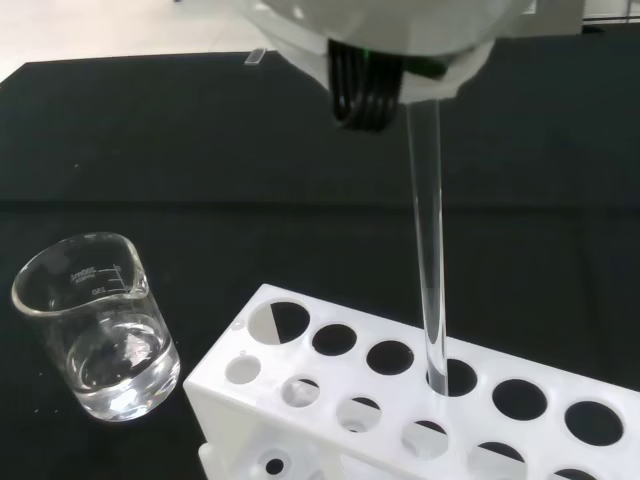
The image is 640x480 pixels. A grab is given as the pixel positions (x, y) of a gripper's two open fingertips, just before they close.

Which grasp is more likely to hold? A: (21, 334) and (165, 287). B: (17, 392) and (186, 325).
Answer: A

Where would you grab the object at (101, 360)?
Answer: [[13, 344], [165, 272]]

